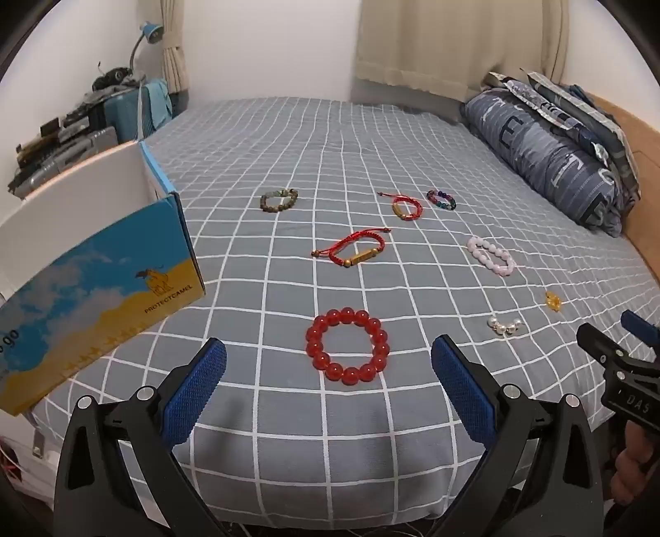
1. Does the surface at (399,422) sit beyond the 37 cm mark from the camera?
no
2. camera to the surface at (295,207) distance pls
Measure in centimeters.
36.5 cm
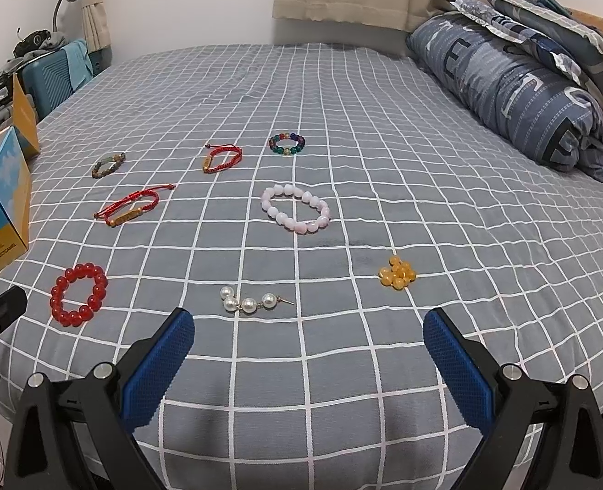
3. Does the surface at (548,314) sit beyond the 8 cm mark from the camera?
yes
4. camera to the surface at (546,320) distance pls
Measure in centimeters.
20.5 cm
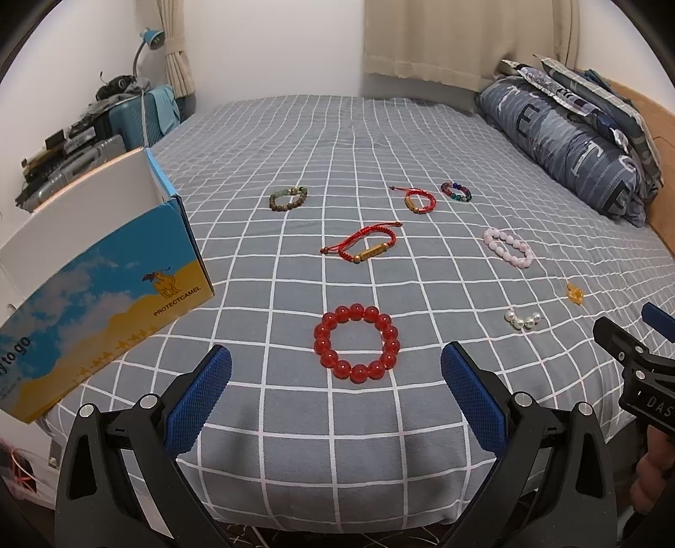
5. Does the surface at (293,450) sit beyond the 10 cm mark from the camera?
yes
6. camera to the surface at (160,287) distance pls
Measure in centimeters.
19.1 cm
